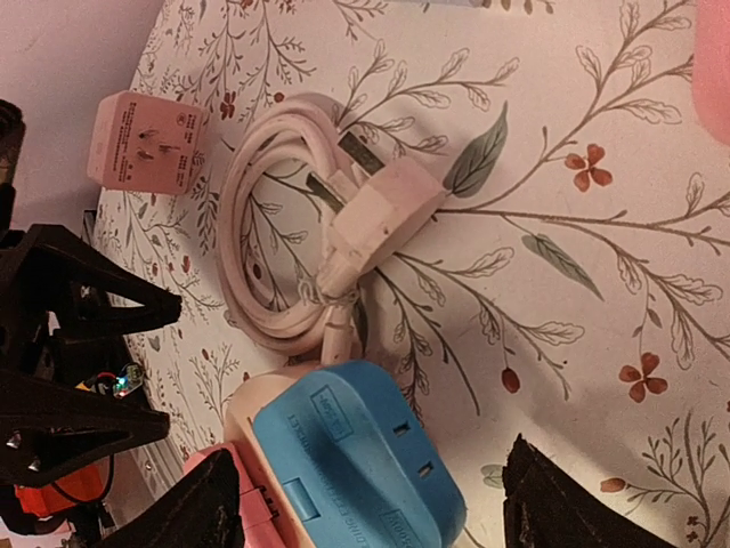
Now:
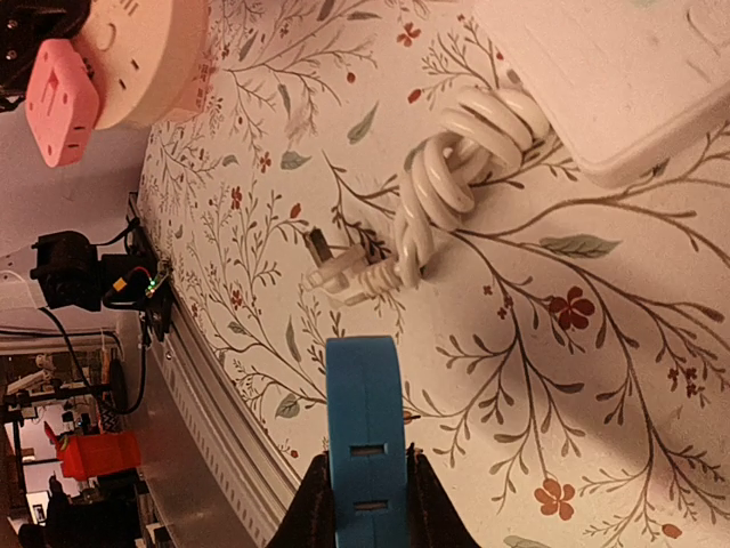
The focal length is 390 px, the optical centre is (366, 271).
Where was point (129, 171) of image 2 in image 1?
[84, 187]
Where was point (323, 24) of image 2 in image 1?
[459, 207]
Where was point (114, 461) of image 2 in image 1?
[77, 495]
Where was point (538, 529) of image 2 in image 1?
out of view
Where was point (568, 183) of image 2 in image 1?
out of view
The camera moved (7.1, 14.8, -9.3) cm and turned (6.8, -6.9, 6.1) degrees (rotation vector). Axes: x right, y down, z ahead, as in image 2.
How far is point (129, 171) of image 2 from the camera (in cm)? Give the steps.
Match in image 1: (84, 187)
Lens distortion: too large to triangulate
Depth ≈ 56.2 cm
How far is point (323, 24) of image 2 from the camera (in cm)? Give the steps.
Match in image 1: (459, 207)
Lens distortion: too large to triangulate
Depth ≈ 21.4 cm
